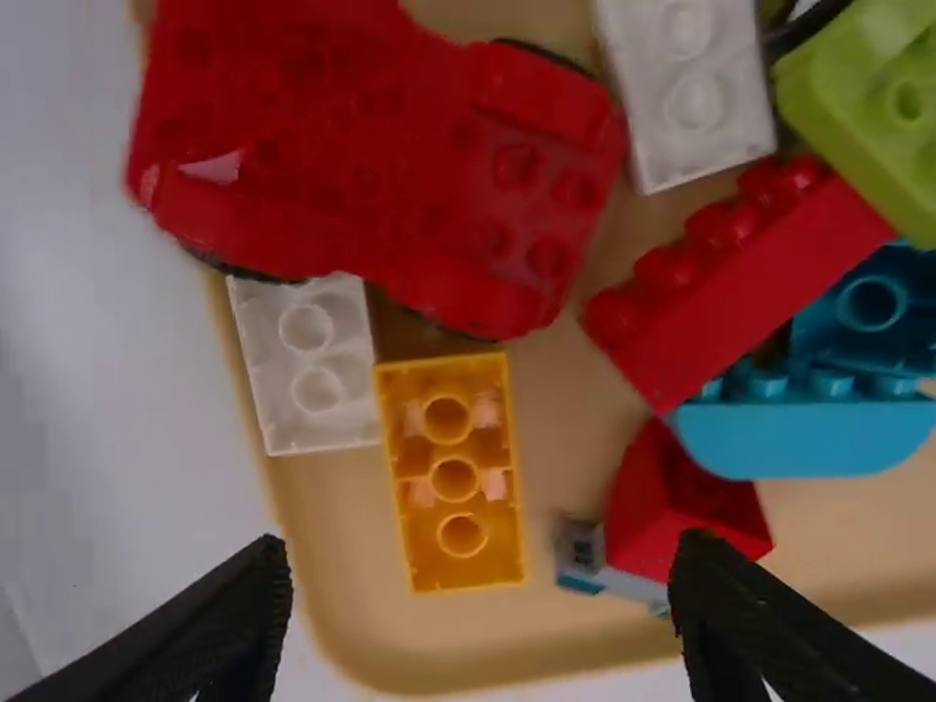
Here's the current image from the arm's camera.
Input: Printing this photo line by line beginning at the top, would the small white brick seen at (683, 57) start printing later than the block seen at (758, 255)?
Output: No.
Input: Working up from the photo's lower edge, would the block seen at (758, 255) be met later than the small white brick seen at (683, 57)?
Output: No.
Input: To keep a napkin apart from the small white brick seen at (683, 57), which side of the photo, right or left, should it be placed on?
Output: Left.
Input: Which way should the block seen at (758, 255) be pushed to move it toward the middle of the photo, right or left?
Output: Left.
